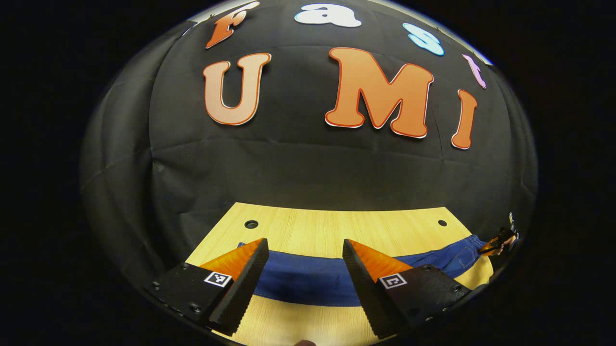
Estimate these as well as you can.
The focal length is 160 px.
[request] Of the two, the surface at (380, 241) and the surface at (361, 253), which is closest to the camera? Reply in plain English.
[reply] Should be the surface at (361, 253).
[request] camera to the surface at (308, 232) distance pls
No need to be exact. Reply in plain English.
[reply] It's 54cm away.
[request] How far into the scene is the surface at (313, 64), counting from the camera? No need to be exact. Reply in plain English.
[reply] The surface at (313, 64) sits about 35cm away.
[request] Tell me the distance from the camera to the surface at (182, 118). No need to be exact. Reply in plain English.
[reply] Roughly 41cm from the viewpoint.
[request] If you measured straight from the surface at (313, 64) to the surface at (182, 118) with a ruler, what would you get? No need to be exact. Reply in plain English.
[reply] It's about 52cm.
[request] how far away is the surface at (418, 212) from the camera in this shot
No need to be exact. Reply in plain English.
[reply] The surface at (418, 212) sits about 64cm away.
